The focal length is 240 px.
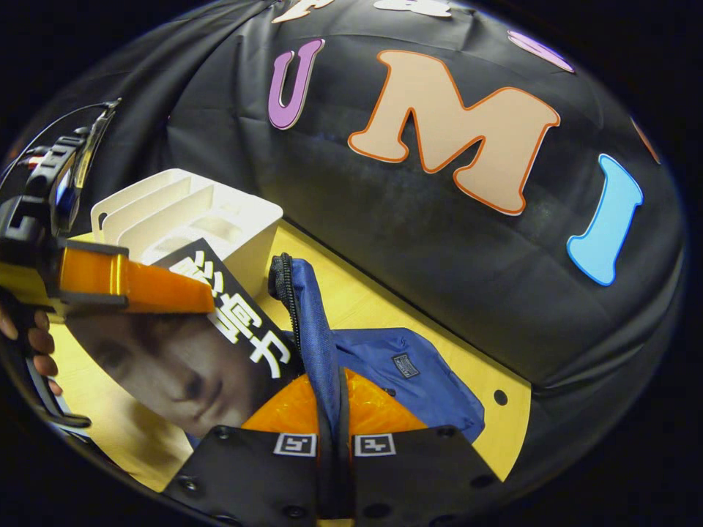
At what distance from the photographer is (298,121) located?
44.5cm

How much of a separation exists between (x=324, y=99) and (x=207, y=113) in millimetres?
467

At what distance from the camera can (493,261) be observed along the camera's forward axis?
15.57 inches

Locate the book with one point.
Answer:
(181,359)

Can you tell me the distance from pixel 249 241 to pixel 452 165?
358 millimetres

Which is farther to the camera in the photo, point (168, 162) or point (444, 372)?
point (168, 162)

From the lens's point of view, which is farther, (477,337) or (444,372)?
(477,337)

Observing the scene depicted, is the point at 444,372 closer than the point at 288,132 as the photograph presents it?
Yes

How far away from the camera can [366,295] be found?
0.567 m

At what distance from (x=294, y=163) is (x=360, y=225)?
0.246m

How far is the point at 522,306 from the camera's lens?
392 millimetres

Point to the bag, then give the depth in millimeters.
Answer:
[408,373], 331 millimeters

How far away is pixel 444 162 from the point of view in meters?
0.352

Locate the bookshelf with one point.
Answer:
(188, 212)

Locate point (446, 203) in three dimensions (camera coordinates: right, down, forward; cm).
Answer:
(17.5, -12.6, 39.2)

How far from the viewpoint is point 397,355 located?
0.362 meters

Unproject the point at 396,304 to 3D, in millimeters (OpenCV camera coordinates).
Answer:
(114, 115, 573)

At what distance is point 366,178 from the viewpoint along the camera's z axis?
0.452m

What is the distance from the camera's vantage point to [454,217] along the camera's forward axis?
398 mm

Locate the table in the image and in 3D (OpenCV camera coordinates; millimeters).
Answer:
(379, 293), at (73, 85, 589)

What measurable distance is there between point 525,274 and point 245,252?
494 mm
